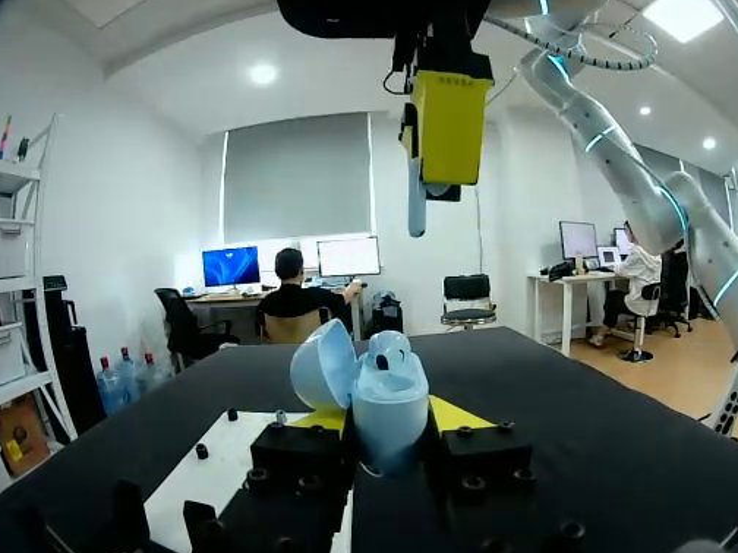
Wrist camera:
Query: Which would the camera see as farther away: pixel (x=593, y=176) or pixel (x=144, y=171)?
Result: Pixel (x=593, y=176).
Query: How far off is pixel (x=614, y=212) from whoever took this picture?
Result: 2.58 m.
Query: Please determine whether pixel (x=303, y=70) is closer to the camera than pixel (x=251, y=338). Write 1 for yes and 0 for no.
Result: 1
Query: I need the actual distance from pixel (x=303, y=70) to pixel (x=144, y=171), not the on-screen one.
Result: 1.57 m.
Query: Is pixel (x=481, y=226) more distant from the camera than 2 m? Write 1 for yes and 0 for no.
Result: 1
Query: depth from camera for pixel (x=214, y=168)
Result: 2.94 m.
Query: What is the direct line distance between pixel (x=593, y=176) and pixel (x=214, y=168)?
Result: 4.15 m.
